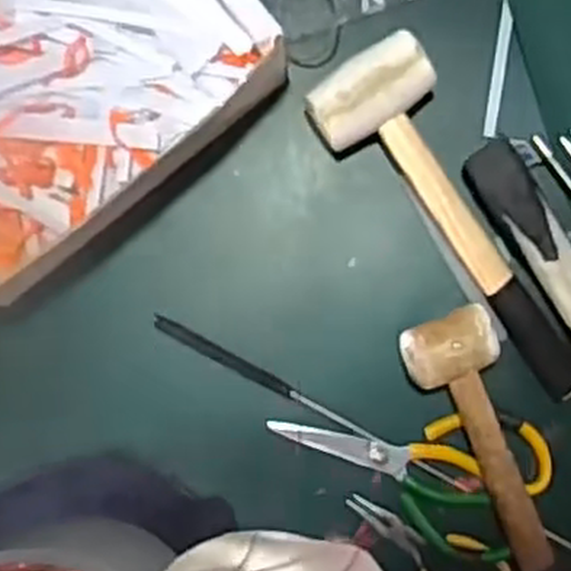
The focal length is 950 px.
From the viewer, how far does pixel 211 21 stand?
2.132 feet

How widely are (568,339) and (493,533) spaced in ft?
0.476

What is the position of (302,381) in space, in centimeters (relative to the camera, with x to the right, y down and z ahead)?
(1.2, 6.6, 65.2)

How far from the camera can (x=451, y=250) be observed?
0.637 m

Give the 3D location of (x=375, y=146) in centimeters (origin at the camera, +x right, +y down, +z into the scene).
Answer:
(6.1, -9.0, 64.2)

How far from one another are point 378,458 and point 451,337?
9.9 cm

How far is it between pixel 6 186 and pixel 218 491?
23.6 cm

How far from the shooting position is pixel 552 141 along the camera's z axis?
651 mm

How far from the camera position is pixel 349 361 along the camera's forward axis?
0.649m

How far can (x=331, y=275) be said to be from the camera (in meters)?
0.652

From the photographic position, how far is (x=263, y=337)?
656 mm

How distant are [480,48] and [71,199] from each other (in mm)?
288

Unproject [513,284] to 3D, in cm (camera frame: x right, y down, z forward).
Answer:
(15.4, -0.2, 63.3)

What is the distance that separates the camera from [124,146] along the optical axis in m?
0.641

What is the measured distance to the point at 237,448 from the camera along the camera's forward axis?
654 millimetres

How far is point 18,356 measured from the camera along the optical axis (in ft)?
2.126

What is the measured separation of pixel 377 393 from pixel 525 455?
4.45 inches

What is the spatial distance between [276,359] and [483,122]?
215 millimetres
